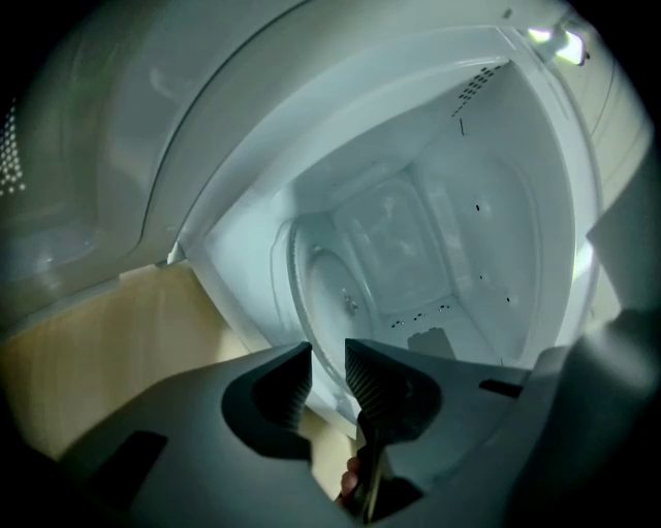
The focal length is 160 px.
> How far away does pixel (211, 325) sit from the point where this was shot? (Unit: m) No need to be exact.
Around 0.09 m
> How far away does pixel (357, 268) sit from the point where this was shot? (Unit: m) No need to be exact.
Around 0.31 m
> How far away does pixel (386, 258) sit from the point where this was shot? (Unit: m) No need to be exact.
Around 0.30 m
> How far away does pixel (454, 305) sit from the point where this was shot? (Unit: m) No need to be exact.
Around 0.27 m
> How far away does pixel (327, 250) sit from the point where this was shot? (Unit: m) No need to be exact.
Around 0.21 m
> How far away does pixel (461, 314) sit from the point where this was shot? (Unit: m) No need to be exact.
Around 0.24 m
